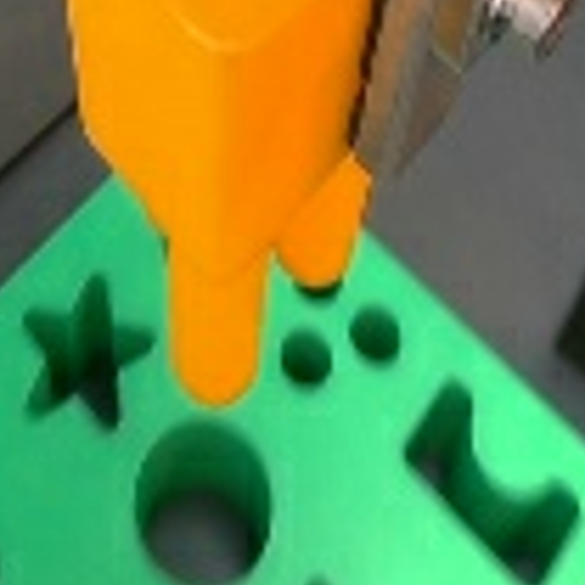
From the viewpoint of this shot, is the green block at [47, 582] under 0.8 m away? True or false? True.
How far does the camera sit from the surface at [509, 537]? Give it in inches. 15.2 in.
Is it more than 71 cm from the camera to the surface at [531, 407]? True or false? False.
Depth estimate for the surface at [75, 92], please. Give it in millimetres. 478 mm.
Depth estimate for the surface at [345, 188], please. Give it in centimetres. 17.5 cm.
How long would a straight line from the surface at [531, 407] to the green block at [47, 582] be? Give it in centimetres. 19.8 cm.
